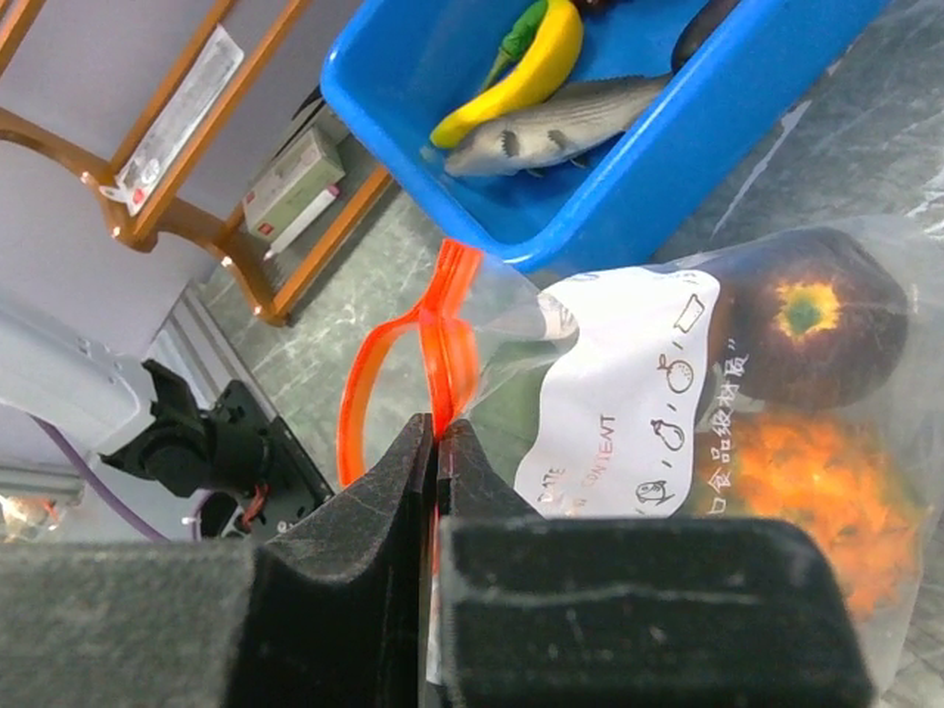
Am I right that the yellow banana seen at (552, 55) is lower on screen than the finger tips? No.
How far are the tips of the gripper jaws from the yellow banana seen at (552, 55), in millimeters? The yellow banana seen at (552, 55) lies roughly 430 mm from the fingertips.
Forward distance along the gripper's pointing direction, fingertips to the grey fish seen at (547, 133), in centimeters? Depth-wise, along the approach, the grey fish seen at (547, 133) lies in front of the fingers by 33.7 cm.
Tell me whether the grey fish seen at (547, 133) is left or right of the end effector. The lateral correction needed for the grey fish seen at (547, 133) is to the right.
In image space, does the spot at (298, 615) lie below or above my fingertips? The spot at (298, 615) appears below the fingertips in the frame.
